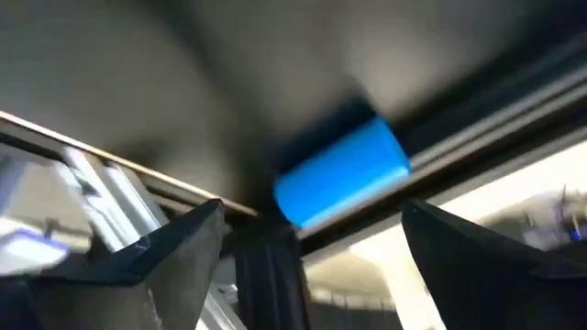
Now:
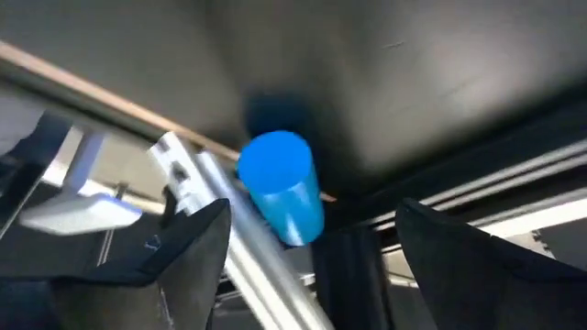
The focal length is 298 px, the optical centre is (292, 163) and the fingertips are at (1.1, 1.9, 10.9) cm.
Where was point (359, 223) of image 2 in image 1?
[277, 230]
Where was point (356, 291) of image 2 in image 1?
[275, 300]
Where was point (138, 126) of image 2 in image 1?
[27, 138]
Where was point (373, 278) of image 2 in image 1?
[291, 288]
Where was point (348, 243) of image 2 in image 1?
[269, 252]
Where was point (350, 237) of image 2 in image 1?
[270, 246]
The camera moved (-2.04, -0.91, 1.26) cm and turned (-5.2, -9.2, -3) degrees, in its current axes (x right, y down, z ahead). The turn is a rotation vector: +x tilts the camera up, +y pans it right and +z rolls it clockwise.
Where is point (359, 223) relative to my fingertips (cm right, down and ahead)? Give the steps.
Match in image 1: (277, 230)
Lens distortion: small
With the camera's turn undone = (277, 230) rotated by (5.2, 9.2, 3) degrees = (322, 203)
Shift in x = 322 - 359 = -37 px
Pixels from centre = 322 - 292 = 30 px
Depth = (focal length × move right - pixels from centre × move ahead) / shift = (298 × (-2.04) - 30 × 1.26) / (-37) = (-607.92 - 37.8) / (-37) = -645.72 / (-37) = 17.5 cm
Right of the camera = (x - centre x) × depth / focal length = (359 - 292) × 17.5 / 298 = 3.9 cm
Down from the camera = (y - centre y) × depth / focal length = (223 - 163) × 17.5 / 298 = 3.5 cm
Offset = (right, down, depth) - fingertips = (3.9, 3.5, 17.5) - (1.1, 1.9, 10.9) = (2.8, 1.6, 6.6) cm
Would the fingertips close on that exact spot? no
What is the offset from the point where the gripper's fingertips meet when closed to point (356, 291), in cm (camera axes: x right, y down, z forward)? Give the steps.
Match in image 1: (275, 300)
Lens distortion: small
With the camera's turn undone = (275, 300) rotated by (5.2, 9.2, 3) degrees = (317, 269)
Shift in x = 317 - 356 = -39 px
Pixels from centre = 317 - 292 = 25 px
Depth = (focal length × move right - pixels from centre × move ahead) / shift = (298 × (-2.04) - 25 × 1.26) / (-39) = (-607.92 - 31.5) / (-39) = -639.42 / (-39) = 16.4 cm
Right of the camera = (x - centre x) × depth / focal length = (356 - 292) × 16.4 / 298 = 3.5 cm
Down from the camera = (y - centre y) × depth / focal length = (291 - 163) × 16.4 / 298 = 7.0 cm
Offset = (right, down, depth) - fingertips = (3.5, 7.0, 16.4) - (1.1, 1.9, 10.9) = (2.4, 5.1, 5.5) cm
Would the fingertips close on that exact spot? no
